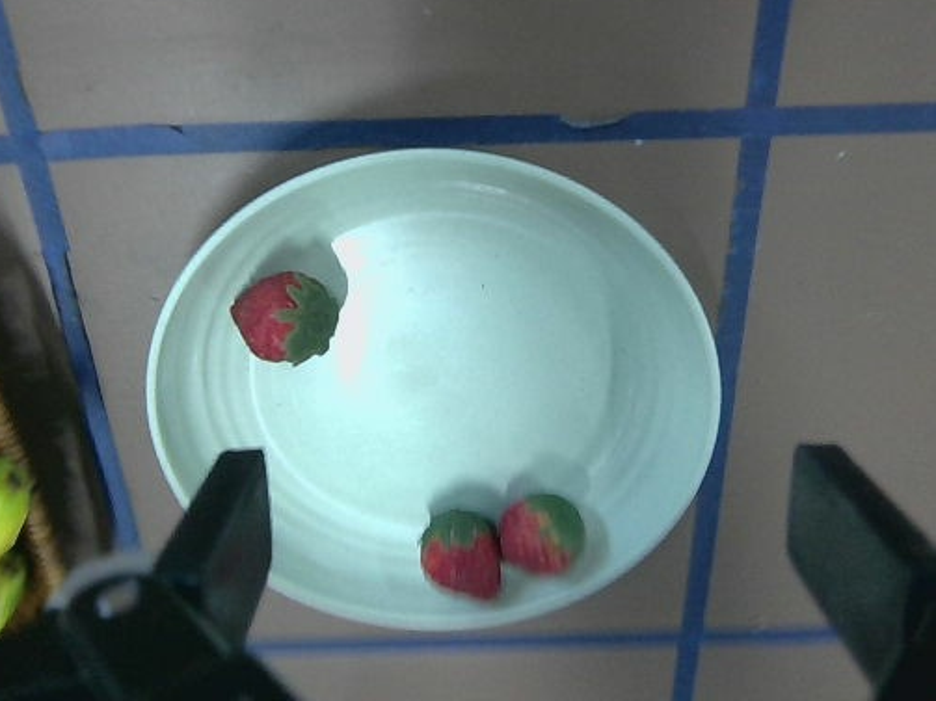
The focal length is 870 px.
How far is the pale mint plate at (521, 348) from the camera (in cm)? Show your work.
Physical span ≈ 19.4 cm
Opposite edges: (147, 389), (719, 389)
Span in the image = 719 - 147 = 572 px
Depth = focal length * physical span / span in the image = 870 * 19.4 / 572 = 29.5 cm
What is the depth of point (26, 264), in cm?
30.3
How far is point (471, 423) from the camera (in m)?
0.327
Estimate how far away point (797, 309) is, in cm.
31.3
